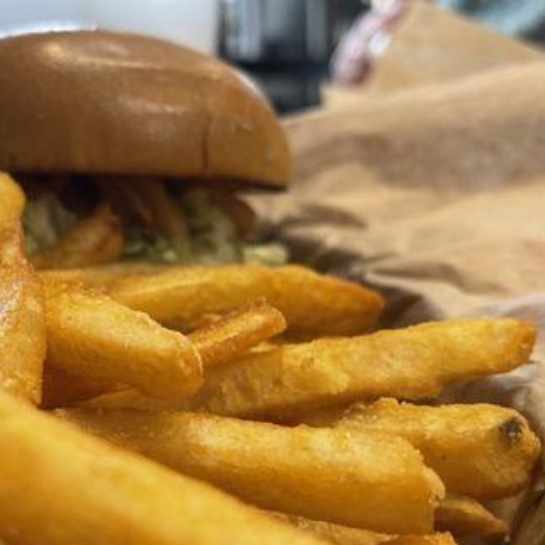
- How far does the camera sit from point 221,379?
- Approximately 0.260 m.
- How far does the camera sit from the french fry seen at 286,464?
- Approximately 0.233 m.
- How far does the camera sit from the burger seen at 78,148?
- Approximately 0.331 m.
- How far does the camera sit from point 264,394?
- Approximately 0.259 m.
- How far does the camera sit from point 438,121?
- Approximately 0.397 m.
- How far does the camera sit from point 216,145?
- Approximately 0.341 m.
